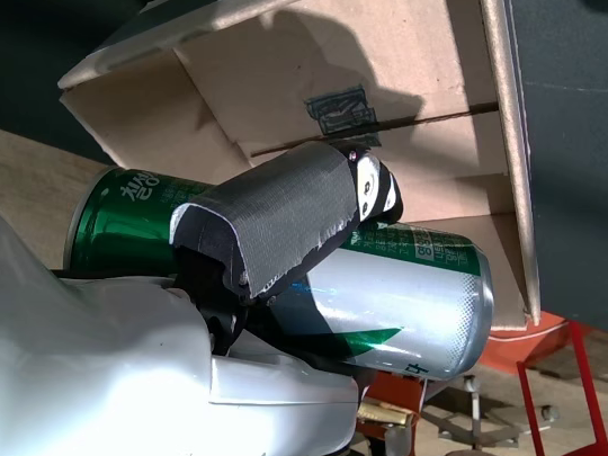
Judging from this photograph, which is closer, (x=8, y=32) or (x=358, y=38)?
(x=358, y=38)

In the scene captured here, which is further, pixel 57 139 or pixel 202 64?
pixel 57 139

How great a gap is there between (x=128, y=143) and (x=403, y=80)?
15.4 cm

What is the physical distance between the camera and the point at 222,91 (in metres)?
0.277

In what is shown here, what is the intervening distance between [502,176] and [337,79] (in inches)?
4.87

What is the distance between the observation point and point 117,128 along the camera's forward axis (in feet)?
0.746

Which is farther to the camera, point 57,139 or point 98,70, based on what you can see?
point 57,139

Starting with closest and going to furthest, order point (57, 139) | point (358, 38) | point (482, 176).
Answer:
point (358, 38), point (482, 176), point (57, 139)

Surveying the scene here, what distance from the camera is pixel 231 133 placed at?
0.994ft

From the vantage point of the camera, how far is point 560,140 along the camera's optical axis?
0.265 metres

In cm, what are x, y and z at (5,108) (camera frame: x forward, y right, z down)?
(34.7, -23.6, -9.4)

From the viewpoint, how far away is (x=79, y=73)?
0.191 meters

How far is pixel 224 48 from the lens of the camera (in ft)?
0.832

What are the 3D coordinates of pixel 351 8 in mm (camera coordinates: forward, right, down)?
(222, 24, -111)

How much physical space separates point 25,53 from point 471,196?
320 mm

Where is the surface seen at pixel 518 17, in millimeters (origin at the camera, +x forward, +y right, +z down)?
(216, 106, -104)

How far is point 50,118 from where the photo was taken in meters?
0.343

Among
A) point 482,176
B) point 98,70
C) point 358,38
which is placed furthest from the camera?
point 482,176

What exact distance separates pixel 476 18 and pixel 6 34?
0.294 m

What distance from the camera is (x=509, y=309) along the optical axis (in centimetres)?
26.8

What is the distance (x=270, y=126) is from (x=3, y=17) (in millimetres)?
184

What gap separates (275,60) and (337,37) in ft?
0.128

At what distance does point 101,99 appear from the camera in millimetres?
217
